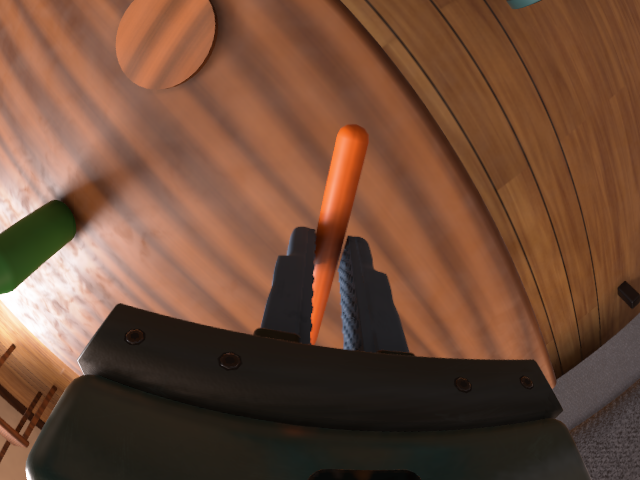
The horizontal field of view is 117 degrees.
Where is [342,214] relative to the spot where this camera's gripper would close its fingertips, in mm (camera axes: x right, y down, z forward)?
(6, -16, -13)

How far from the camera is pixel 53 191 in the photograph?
0.905 ft

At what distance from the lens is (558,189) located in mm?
751

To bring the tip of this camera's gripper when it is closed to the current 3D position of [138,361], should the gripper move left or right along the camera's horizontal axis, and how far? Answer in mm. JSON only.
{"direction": "left", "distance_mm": 38}

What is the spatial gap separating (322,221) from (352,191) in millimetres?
20

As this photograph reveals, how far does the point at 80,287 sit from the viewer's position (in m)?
0.340

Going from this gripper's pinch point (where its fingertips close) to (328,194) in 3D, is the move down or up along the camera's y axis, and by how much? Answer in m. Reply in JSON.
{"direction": "up", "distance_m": 0.025}

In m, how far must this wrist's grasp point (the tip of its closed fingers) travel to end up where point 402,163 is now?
0.150

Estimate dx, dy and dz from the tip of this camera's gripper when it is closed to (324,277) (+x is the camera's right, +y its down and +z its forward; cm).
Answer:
(-0.1, 1.4, 0.2)

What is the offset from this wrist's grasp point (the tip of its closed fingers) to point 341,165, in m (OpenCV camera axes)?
(0.005, -0.036, -0.023)

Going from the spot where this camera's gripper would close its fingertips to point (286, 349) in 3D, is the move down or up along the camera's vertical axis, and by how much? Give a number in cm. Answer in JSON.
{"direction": "down", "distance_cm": 1.8}

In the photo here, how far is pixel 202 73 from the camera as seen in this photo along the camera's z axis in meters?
0.229

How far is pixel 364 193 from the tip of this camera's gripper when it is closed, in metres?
0.139

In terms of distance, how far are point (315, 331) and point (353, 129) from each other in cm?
11.0

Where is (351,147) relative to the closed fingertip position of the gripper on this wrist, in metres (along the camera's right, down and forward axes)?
(0.009, -0.043, -0.027)

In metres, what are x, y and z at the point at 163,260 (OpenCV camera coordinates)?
(-0.172, 0.022, 0.315)

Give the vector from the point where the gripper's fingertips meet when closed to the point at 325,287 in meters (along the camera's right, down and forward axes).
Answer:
(-0.001, 0.019, 0.006)

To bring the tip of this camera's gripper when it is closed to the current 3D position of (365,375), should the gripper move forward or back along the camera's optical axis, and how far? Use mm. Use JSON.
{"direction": "back", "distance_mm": 93}

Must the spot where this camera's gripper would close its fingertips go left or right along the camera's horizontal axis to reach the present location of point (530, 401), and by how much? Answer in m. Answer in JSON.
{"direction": "right", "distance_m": 0.047}
